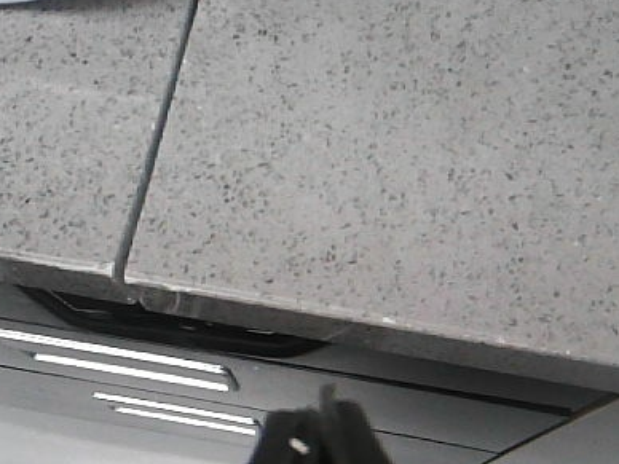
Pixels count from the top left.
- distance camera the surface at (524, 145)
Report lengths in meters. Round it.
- About 0.30 meters.
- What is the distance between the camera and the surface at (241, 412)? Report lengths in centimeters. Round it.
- Looks like 71 centimeters.
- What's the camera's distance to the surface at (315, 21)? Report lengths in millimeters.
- Close to 319 millimeters.
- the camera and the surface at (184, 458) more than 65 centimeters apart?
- Yes.
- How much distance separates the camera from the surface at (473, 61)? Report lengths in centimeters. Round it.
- Approximately 31 centimeters.
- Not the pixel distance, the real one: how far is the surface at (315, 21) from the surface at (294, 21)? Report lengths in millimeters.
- They're about 8 millimeters apart.
